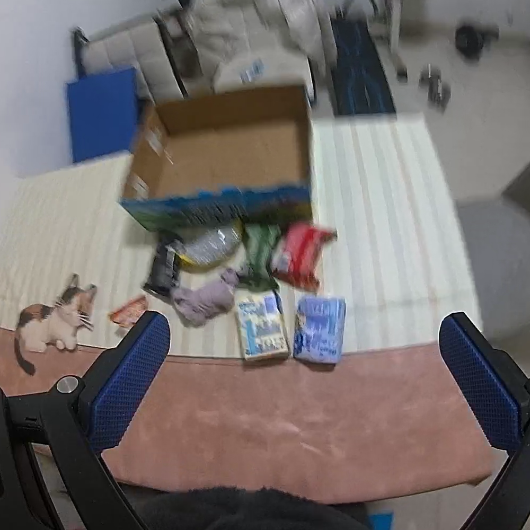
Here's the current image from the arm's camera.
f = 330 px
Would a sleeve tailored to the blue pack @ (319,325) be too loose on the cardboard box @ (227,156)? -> no
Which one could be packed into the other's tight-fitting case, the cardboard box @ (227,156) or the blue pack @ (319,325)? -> the blue pack
